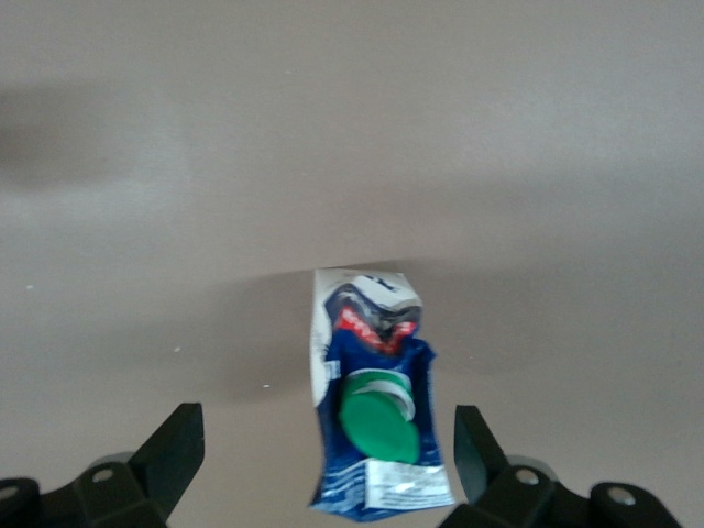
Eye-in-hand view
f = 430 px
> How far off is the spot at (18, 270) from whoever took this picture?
About 34.7 centimeters
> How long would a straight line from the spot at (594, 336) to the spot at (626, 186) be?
About 13.7 centimeters
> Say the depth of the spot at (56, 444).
About 38.2 centimeters
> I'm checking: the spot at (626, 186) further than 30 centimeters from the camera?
Yes
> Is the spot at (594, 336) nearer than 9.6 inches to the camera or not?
No
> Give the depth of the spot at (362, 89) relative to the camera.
About 33.5 centimeters
